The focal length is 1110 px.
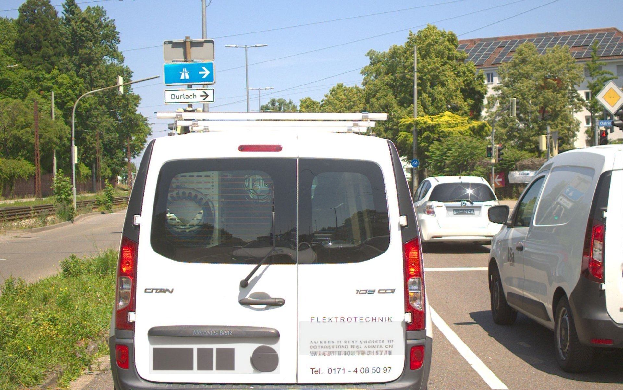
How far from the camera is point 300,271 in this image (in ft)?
18.1

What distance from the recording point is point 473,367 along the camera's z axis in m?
9.00

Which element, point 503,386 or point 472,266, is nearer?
point 503,386

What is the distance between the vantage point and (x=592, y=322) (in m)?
8.10

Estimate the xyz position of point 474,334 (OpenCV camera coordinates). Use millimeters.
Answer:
(1615, 1394, 10862)

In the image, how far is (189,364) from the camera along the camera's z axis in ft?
18.5

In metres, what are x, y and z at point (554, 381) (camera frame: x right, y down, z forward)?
(1.85, 1.43, 8.41)

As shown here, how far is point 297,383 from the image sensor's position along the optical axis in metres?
5.61

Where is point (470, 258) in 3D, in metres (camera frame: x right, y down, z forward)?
(2.92, 1.22, 20.15)

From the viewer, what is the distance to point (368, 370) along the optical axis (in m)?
5.63

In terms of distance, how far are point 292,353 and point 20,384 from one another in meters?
2.39

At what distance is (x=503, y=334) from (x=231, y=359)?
5.83 meters

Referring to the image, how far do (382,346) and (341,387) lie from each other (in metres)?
0.29

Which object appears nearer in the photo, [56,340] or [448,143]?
[56,340]

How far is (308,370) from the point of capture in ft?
18.4

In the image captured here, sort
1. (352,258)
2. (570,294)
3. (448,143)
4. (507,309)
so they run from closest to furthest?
(352,258) → (570,294) → (507,309) → (448,143)

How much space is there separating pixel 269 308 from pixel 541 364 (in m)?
4.21

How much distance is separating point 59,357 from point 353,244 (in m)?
3.45

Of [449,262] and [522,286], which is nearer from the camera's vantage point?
[522,286]

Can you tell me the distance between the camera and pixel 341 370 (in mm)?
5595

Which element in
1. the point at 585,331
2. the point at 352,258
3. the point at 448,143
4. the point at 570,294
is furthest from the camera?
the point at 448,143

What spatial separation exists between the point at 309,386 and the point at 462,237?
15.6 meters

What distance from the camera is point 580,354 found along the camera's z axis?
8191 mm
